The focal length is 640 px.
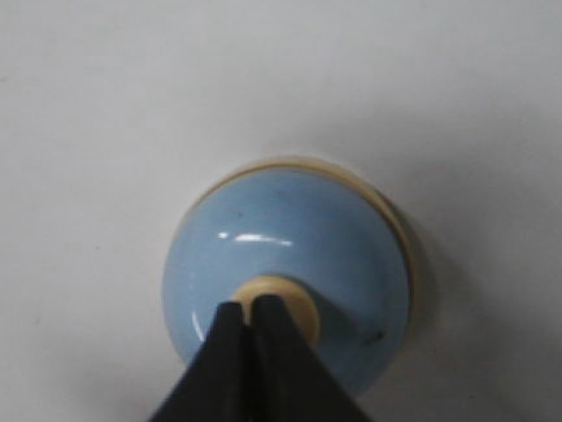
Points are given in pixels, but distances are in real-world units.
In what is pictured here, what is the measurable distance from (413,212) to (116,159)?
0.082 metres

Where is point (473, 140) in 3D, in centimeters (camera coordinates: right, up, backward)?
(4.9, 1.8, -16.7)

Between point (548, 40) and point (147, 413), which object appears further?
point (147, 413)

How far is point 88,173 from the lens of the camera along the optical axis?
0.580 feet

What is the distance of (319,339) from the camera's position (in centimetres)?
13.7

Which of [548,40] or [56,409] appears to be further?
[56,409]

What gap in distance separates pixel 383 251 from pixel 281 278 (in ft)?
0.086

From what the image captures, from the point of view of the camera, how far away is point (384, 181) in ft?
0.558

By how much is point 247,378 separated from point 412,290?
0.277 feet

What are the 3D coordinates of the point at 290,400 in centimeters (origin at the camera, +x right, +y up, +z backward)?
(0.1, -2.4, -8.2)

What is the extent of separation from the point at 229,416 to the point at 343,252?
0.066 m

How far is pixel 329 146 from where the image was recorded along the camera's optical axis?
170mm

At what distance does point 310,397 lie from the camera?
8.2cm

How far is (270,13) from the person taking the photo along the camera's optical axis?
167 mm

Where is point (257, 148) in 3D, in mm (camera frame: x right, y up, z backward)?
(-6, 17, -172)

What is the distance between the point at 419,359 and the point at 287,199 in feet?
0.210

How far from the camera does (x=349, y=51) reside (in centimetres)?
16.7

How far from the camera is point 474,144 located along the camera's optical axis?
0.167 meters

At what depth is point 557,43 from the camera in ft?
0.532
